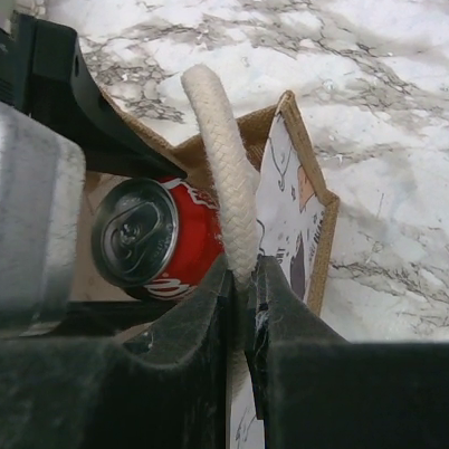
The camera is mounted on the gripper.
- depth of the red can at (156, 242): 21 cm.
- lateral correction for the red can at (156, 242): 4 cm to the left.
